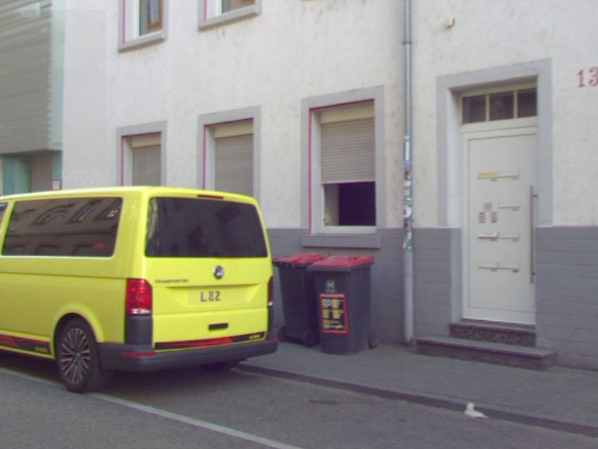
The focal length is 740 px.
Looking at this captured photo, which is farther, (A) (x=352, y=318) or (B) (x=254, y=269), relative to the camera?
(A) (x=352, y=318)

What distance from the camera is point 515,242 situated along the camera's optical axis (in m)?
7.86

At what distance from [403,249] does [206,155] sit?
3910 mm

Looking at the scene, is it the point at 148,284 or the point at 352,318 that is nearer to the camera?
the point at 148,284

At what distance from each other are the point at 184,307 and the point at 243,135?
4630mm

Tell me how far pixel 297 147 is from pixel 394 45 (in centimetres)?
194

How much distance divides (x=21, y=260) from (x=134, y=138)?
536 cm

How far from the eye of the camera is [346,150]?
9.54m

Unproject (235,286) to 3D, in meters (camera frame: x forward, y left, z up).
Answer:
(7.26, 0.61, -0.58)

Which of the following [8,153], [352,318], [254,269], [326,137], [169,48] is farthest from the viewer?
[8,153]

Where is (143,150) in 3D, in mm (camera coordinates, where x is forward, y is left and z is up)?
(12638, 2605, 1217)

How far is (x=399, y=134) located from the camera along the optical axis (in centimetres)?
866

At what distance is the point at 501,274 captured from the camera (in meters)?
7.98

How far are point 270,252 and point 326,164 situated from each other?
2.40 m

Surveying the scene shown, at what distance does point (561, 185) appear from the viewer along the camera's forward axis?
23.8 feet

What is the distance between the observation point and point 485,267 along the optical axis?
8125mm

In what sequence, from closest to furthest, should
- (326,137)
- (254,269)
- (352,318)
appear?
1. (254,269)
2. (352,318)
3. (326,137)

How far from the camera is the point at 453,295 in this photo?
8.19 m

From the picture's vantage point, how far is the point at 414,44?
851cm

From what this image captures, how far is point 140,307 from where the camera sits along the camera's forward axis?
6580 mm

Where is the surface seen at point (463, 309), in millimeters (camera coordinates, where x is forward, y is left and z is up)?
(8272, -1851, -928)

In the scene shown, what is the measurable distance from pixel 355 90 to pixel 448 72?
4.42 ft

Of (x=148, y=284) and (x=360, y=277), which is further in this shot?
(x=360, y=277)
